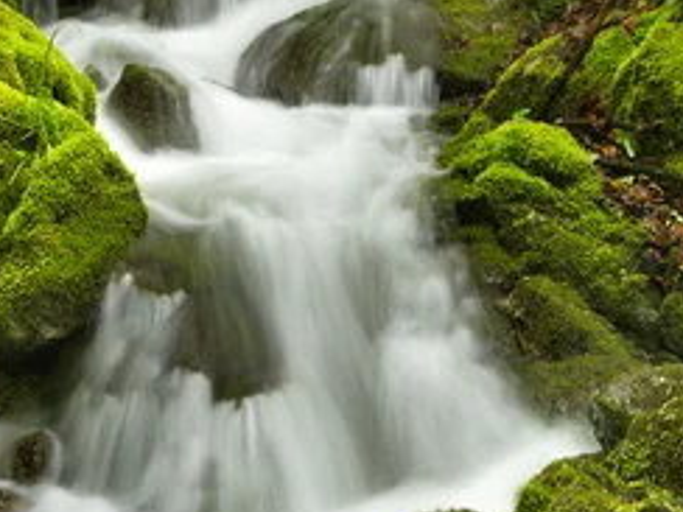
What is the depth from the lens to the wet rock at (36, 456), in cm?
443.8
